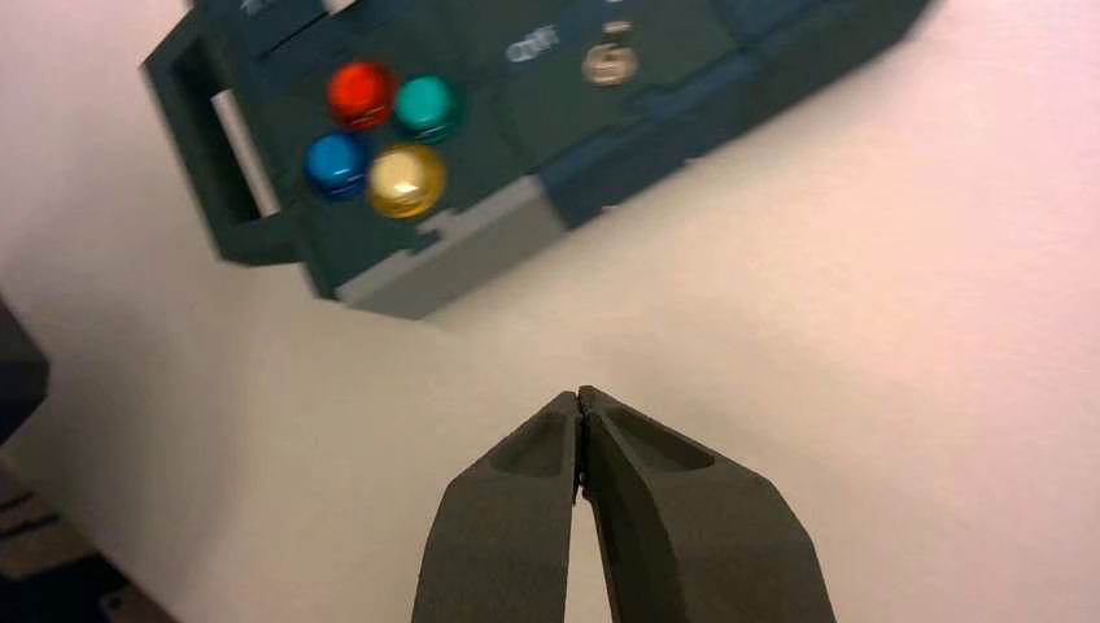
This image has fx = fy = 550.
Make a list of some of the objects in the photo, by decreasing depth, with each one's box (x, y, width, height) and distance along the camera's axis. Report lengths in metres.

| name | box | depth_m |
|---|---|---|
| black plastic part | [145, 10, 155, 256] | 0.273 |
| black plastic part | [538, 0, 391, 228] | 0.213 |

